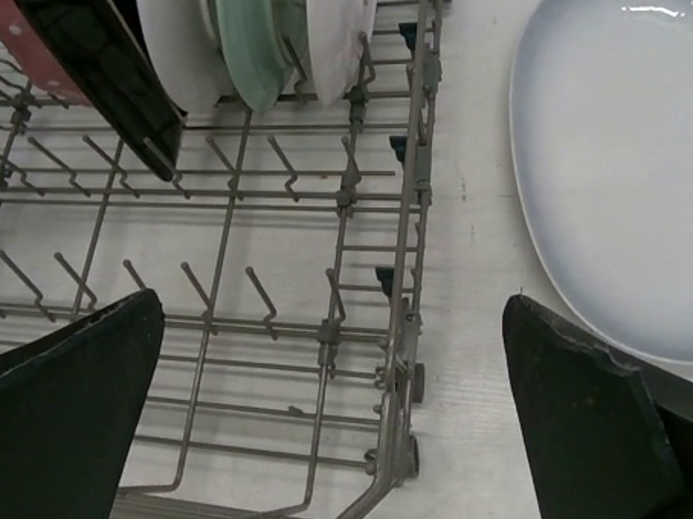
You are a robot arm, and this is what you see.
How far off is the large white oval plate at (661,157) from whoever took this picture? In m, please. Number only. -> 0.42
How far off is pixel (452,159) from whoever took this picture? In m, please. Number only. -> 0.47
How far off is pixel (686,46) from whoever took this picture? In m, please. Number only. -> 0.44
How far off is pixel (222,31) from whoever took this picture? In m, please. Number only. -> 0.34
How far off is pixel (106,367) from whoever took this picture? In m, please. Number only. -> 0.12
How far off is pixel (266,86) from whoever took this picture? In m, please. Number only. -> 0.40
